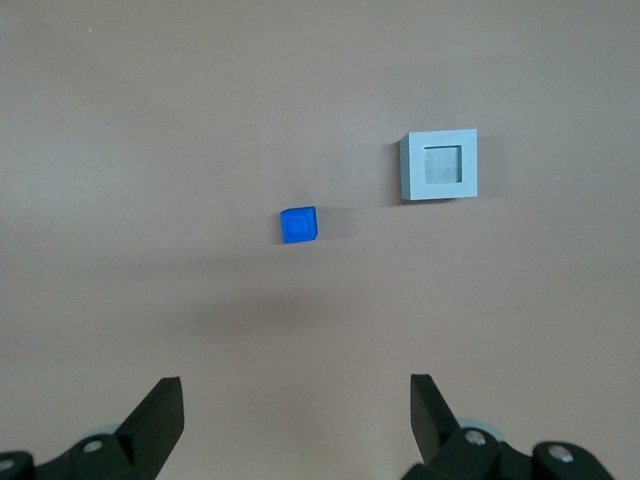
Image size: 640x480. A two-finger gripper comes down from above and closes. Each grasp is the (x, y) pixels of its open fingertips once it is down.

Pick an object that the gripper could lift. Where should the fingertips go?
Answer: [[277, 225], [324, 223]]

